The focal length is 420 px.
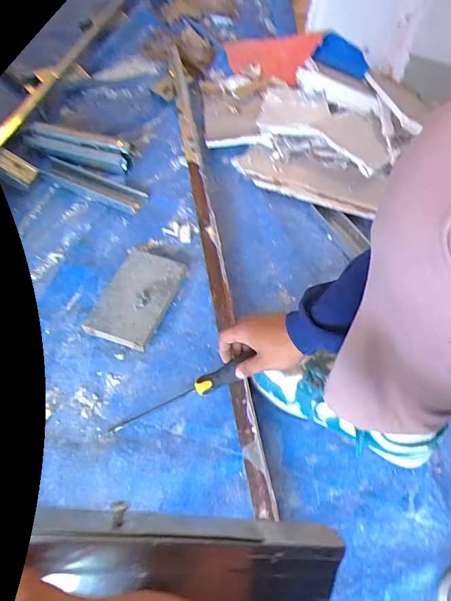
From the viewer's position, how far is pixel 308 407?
591mm

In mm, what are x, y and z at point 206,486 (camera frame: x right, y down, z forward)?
(-26, 250, 564)

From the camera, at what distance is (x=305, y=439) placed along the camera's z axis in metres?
0.601

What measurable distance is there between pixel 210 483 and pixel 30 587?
0.442 meters

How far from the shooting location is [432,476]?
1.933 feet

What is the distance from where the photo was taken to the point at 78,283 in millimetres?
708

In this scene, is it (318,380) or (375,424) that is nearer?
(375,424)

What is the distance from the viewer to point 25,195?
789 millimetres

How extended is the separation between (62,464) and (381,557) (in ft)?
1.414

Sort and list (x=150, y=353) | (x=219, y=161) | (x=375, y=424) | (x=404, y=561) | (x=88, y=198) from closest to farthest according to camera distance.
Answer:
1. (x=375, y=424)
2. (x=404, y=561)
3. (x=150, y=353)
4. (x=88, y=198)
5. (x=219, y=161)

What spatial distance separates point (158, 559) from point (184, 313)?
20.78 inches

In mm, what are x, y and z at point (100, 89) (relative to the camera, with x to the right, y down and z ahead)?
(-293, -492, 981)

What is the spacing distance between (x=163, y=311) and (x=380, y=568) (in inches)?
18.04

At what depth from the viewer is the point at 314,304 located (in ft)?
1.649

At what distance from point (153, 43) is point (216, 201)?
508 mm

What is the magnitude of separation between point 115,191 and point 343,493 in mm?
653

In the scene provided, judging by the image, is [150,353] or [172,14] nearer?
[150,353]

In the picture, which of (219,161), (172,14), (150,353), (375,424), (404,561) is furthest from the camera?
(172,14)

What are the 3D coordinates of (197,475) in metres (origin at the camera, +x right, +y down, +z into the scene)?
(-0.037, 0.237, 0.571)

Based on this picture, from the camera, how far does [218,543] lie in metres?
0.187

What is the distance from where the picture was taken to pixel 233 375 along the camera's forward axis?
0.595 meters

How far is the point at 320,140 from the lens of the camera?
89.4cm

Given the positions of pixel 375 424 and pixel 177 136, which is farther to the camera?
pixel 177 136
